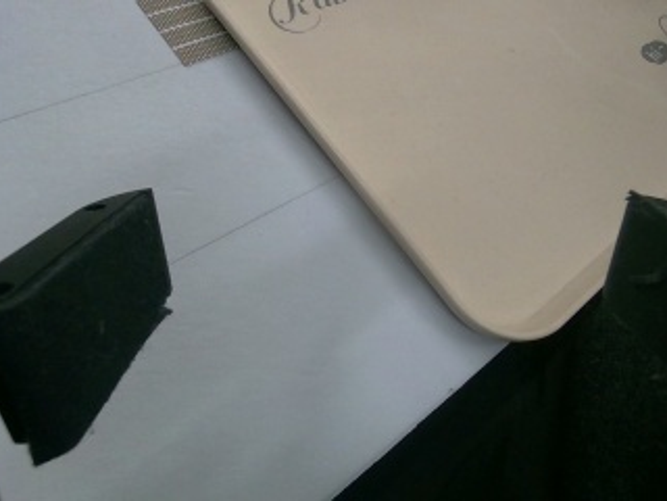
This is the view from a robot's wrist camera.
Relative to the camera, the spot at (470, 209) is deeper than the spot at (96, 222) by 0.145 m.
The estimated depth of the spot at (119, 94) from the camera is 0.212 m.
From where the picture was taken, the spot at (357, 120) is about 0.229 m away.
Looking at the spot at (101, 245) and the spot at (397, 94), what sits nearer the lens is the spot at (101, 245).
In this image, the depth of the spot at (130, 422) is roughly 0.156 m.
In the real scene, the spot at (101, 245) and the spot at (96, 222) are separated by 0.005 m, point to point.
